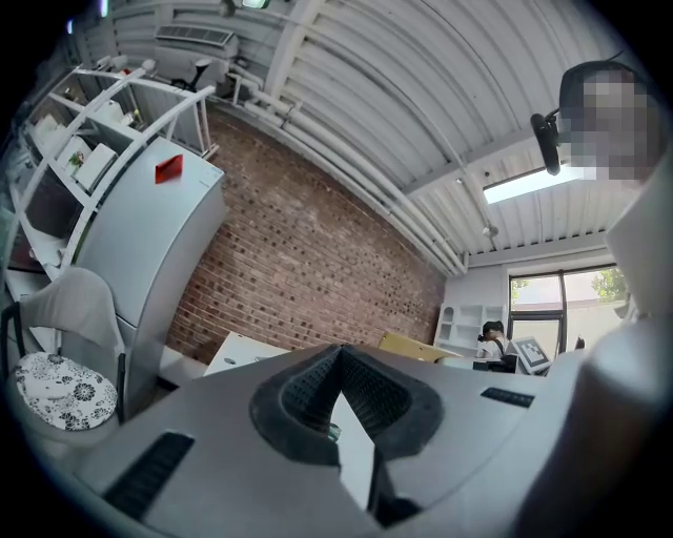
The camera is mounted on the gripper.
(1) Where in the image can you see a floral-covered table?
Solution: I'd need a view that shows the floral-covered table, and this one doesn't.
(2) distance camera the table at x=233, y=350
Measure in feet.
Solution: ~2.3 ft
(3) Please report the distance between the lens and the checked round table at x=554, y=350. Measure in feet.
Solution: I don't see any checked round table in this image.
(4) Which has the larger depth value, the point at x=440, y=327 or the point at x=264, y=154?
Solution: the point at x=440, y=327
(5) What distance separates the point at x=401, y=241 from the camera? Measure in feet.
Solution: ~7.3 ft
